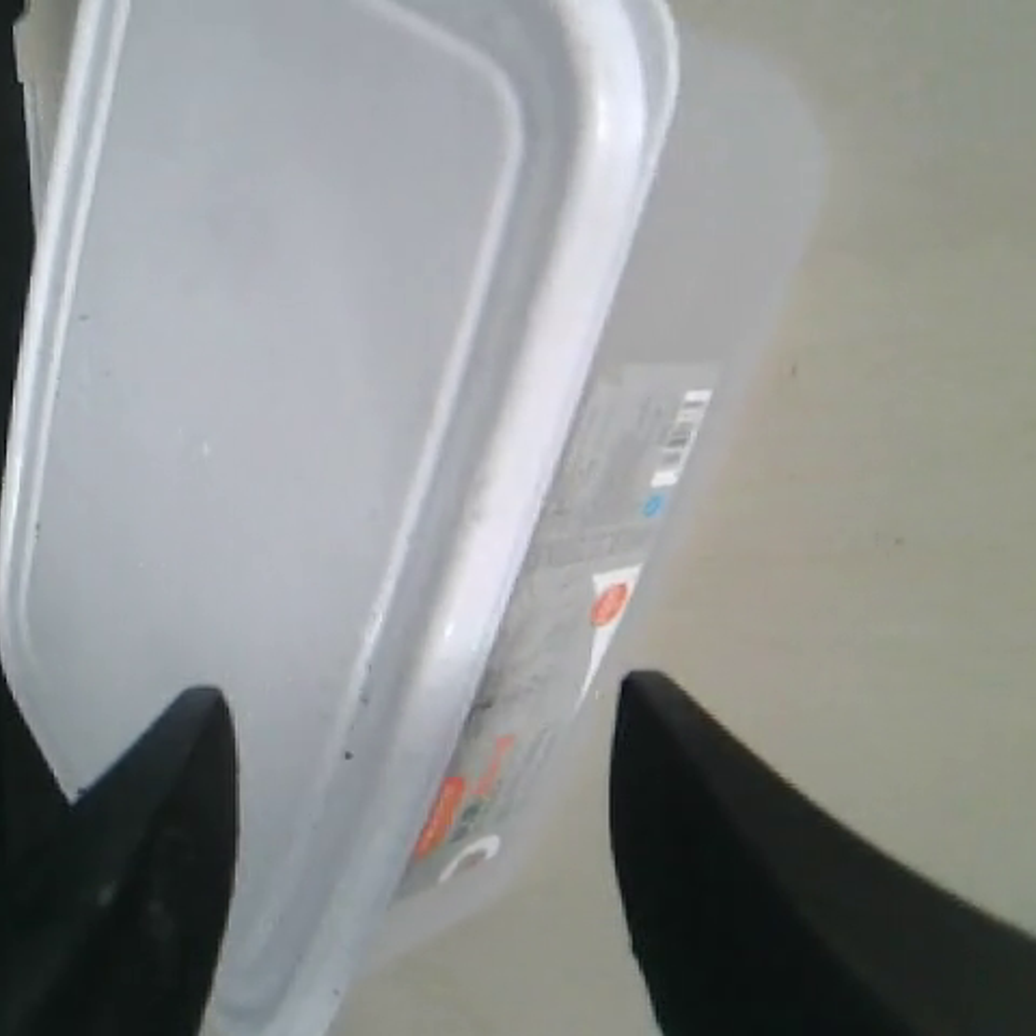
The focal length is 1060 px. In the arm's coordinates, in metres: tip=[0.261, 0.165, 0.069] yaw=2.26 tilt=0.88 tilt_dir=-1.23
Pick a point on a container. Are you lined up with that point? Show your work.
Container: at (316, 469)
Going straight down, the gripper lands at: (756, 654)
Error right in the image ≈ -0.048 m
Error up in the image ≈ 0.029 m
Image right, in the arm's axes = (cos(yaw), sin(yaw)) = (cos(2.26), sin(2.26)) = (-0.636, 0.772)
Image up, in the arm's axes = (-sin(yaw), cos(yaw)) = (-0.772, -0.636)
Move = error right * image right + error up * image up = -0.048 * (-0.636, 0.772) + 0.029 * (-0.772, -0.636) = (0.008, -0.056) m
Goal = tip + move = (0.261, 0.165) + (0.008, -0.056) = (0.269, 0.109) m
Distance to move = sqrt(0.008^2 + (-0.056)^2) = 0.057 m
Lined up (within 0.02 m)? 0.057 >= 0.02, so no
